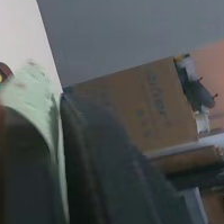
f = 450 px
Which is farther out, the spot at pixel column 39, row 38 or the green note seen at column 37, row 124?
Answer:
the spot at pixel column 39, row 38
Which is farther out, the spot at pixel column 180, row 38 or the spot at pixel column 62, row 114?
Answer:
the spot at pixel column 180, row 38
Which is farther out, the spot at pixel column 121, row 189 or the spot at pixel column 216, row 11?
Answer:
the spot at pixel column 216, row 11
Which is farther out, the spot at pixel column 29, row 35 or the spot at pixel column 26, row 119?
Answer:
the spot at pixel column 29, row 35
Q: distance between the green note seen at column 37, row 124 and the spot at pixel column 121, row 189?
Answer:
around 19 millimeters
